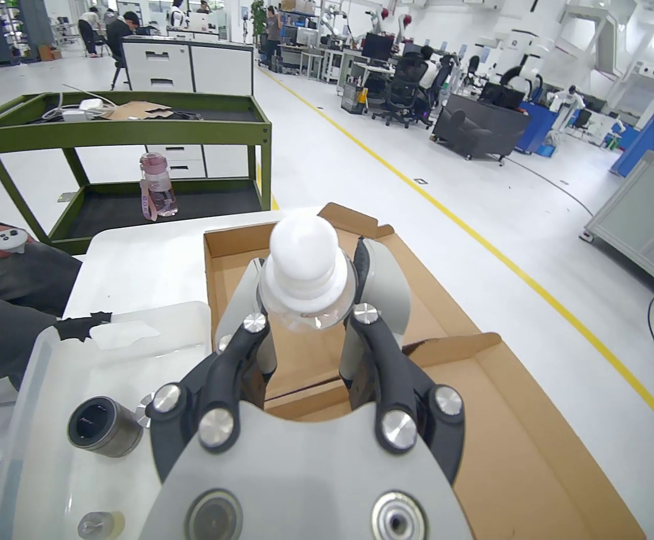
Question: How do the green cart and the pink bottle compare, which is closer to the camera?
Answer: The green cart

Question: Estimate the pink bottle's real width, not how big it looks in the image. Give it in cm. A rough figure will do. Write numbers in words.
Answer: Ten centimetres

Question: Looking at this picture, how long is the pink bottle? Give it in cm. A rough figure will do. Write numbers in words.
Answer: Twenty-three centimetres

